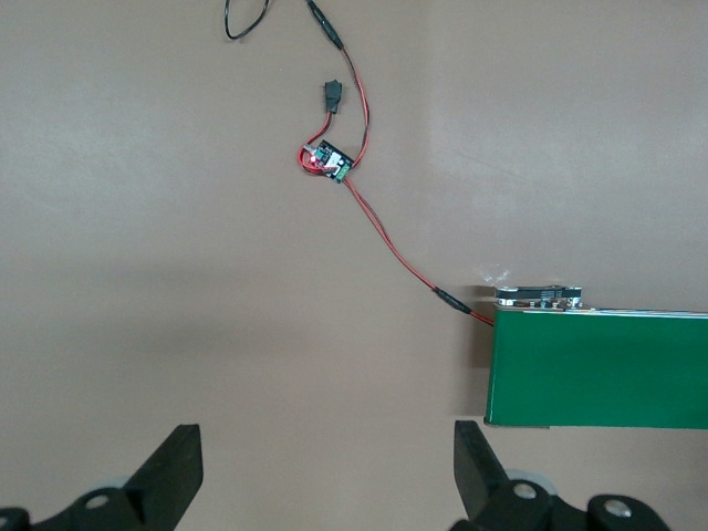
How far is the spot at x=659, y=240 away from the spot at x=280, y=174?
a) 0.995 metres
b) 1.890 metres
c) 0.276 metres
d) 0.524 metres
d) 0.524 metres
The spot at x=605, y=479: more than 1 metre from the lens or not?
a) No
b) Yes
a) No
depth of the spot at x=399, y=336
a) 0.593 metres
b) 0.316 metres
a) 0.593 metres
